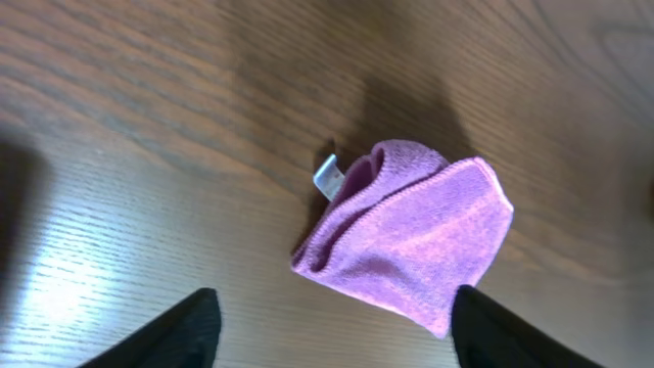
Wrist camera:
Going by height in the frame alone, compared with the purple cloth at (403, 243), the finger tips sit lower.
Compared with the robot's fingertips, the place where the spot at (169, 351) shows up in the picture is lower.
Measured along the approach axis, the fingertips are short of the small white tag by 5.9 in.
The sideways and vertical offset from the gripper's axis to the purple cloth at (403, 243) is 2.1 in to the right and 2.8 in down.
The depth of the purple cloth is 9.5 in.
